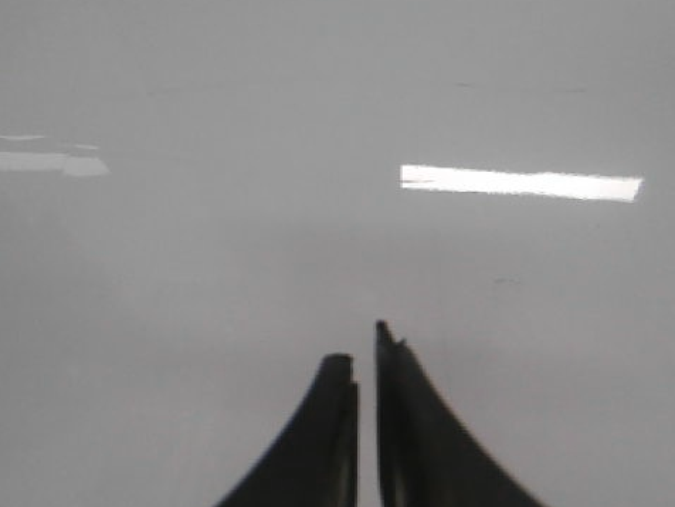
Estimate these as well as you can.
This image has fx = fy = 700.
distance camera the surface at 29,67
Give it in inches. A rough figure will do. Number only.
15
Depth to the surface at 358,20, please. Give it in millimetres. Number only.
361
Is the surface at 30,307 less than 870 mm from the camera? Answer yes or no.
yes
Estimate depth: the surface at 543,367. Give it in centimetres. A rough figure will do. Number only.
35
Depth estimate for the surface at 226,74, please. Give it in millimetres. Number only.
374
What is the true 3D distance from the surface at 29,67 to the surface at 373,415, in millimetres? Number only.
364
